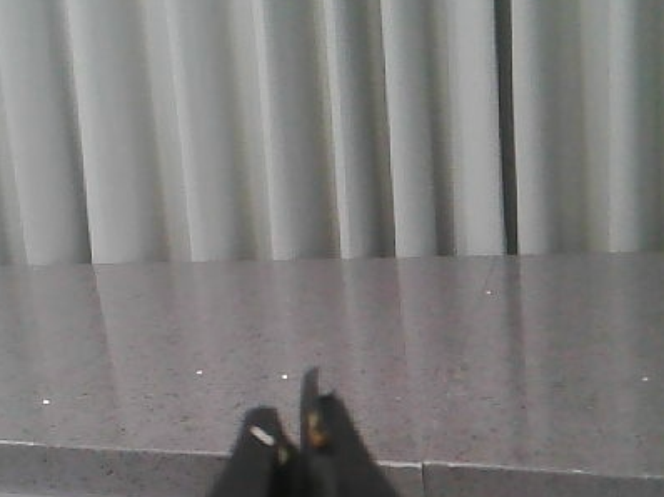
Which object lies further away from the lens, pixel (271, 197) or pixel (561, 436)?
Pixel (271, 197)

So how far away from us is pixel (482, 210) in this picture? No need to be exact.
115 cm

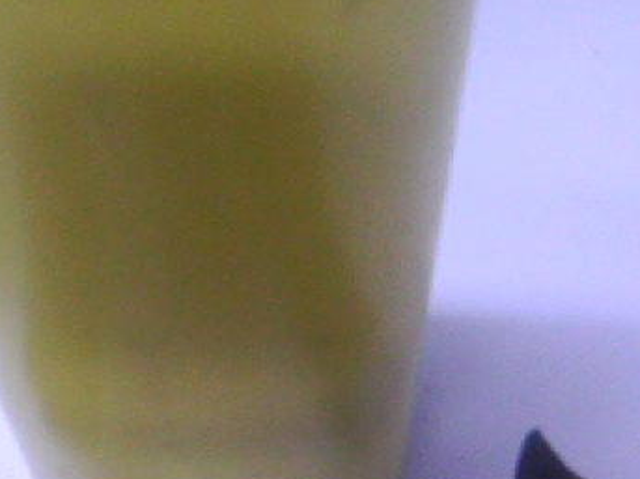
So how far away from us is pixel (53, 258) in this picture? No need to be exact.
8 cm

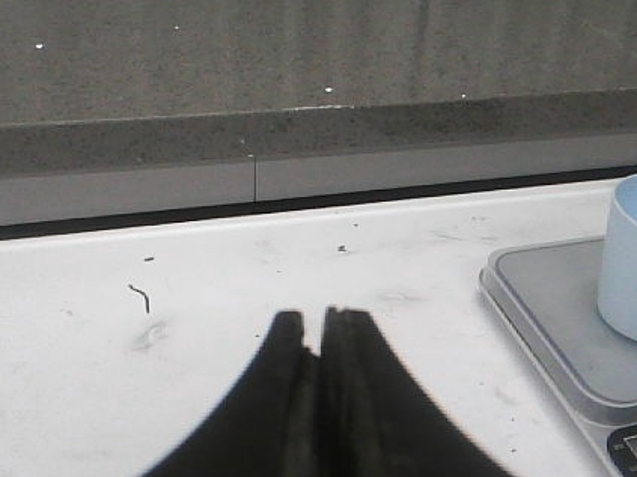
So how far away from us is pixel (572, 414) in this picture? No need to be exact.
42 cm

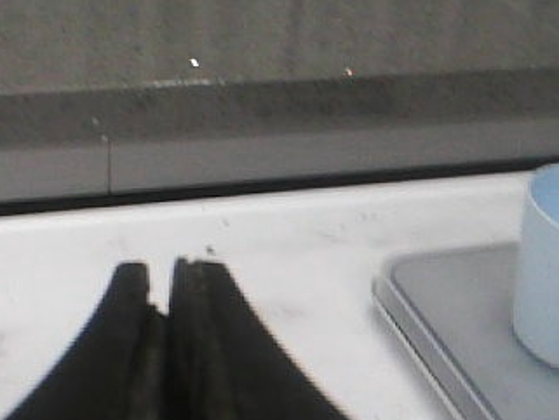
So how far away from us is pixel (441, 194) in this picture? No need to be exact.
67 cm

